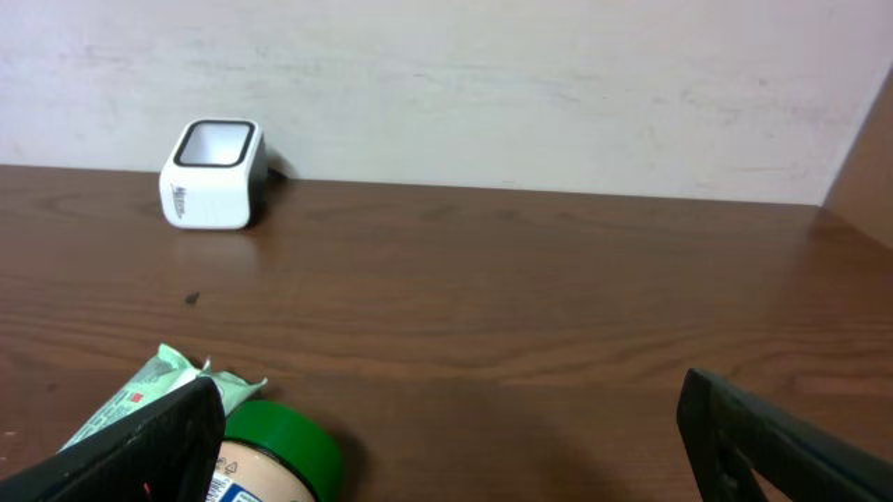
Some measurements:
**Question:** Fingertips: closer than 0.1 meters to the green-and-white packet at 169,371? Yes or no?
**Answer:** No.

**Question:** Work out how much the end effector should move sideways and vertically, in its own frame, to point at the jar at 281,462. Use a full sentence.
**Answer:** The sideways and vertical offset from the gripper's axis to the jar at 281,462 is 0.070 meters to the left and 0.094 meters down.

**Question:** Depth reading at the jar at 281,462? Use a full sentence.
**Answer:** The jar at 281,462 sits 0.195 meters from the camera.

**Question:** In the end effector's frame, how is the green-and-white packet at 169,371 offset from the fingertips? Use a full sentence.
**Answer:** The fingertips will meet the green-and-white packet at 169,371 after a gripper-frame move of 0.171 meters to the left, 0.114 meters down and 0.149 meters forward.

